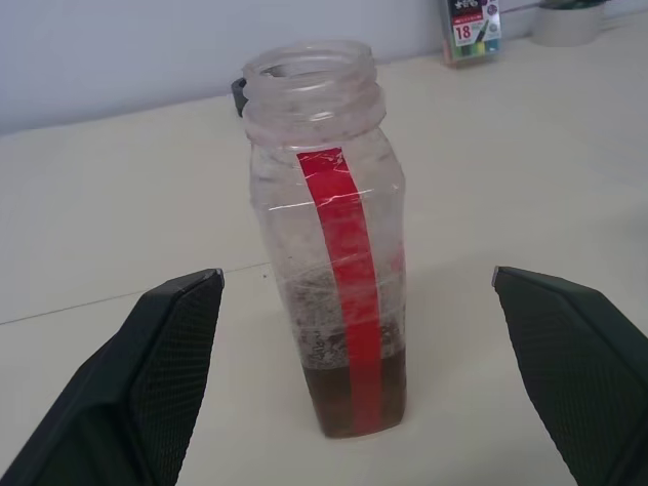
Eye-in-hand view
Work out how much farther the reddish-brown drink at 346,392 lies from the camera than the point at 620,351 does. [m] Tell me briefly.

0.094 metres farther.

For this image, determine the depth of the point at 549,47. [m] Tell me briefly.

About 0.539 metres from the camera.

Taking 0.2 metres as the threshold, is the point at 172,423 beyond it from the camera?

nope

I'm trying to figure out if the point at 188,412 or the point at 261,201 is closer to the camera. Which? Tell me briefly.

The point at 188,412, by the look of it.

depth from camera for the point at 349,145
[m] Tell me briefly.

Somewhere near 0.121 metres.

